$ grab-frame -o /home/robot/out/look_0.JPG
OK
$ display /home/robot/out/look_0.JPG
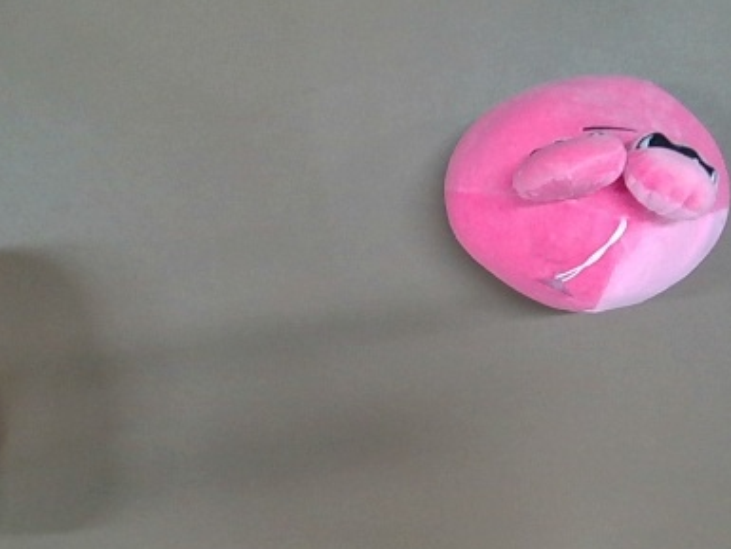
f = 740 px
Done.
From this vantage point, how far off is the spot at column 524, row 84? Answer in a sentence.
Looking through the camera, the spot at column 524, row 84 is about 22.5 inches away.
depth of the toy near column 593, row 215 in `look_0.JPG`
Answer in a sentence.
Measured from the camera, the toy near column 593, row 215 in `look_0.JPG` is 17.2 inches away.
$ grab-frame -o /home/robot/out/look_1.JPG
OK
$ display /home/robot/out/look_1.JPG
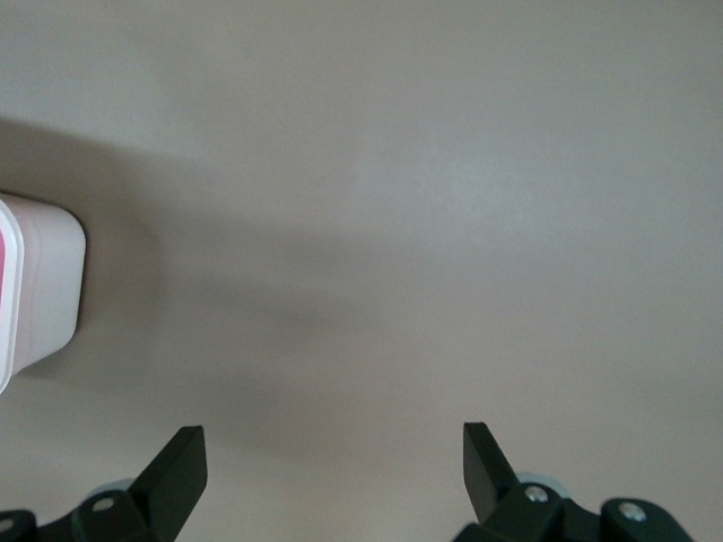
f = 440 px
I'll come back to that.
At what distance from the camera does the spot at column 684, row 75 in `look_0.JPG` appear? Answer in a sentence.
The depth of the spot at column 684, row 75 in `look_0.JPG` is 21.8 inches.
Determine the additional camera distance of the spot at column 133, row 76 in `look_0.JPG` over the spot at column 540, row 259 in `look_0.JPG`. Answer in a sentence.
The range offset of the spot at column 133, row 76 in `look_0.JPG` beyond the spot at column 540, row 259 in `look_0.JPG` is 5.9 inches.
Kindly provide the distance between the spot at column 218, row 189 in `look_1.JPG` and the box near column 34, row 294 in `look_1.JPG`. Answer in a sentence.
In the real scene, the spot at column 218, row 189 in `look_1.JPG` and the box near column 34, row 294 in `look_1.JPG` are separated by 9.1 inches, point to point.
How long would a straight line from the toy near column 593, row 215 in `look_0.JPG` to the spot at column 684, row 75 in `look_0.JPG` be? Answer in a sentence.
The straight-line distance between the toy near column 593, row 215 in `look_0.JPG` and the spot at column 684, row 75 in `look_0.JPG` is 7.7 inches.
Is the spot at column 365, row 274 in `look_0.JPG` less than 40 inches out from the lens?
Yes
